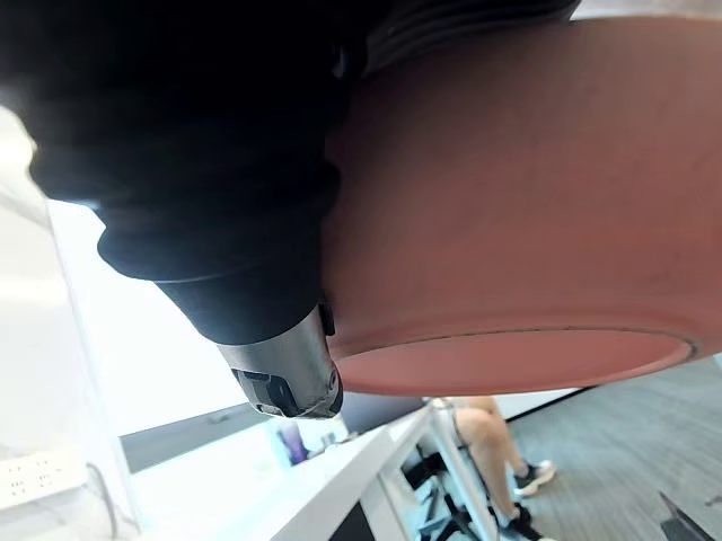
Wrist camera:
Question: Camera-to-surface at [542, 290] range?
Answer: I'd estimate 7.7 cm.

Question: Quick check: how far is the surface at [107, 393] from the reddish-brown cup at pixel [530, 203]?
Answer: The distance is about 98.7 cm.

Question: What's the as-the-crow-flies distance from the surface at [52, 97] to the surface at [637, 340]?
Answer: Best guess: 22.9 cm.

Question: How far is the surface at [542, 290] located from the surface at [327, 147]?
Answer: Estimated: 5.8 cm.

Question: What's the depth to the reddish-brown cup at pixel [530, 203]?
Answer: Estimated at 7.3 cm.

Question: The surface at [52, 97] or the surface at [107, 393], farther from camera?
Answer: The surface at [107, 393] is further away.

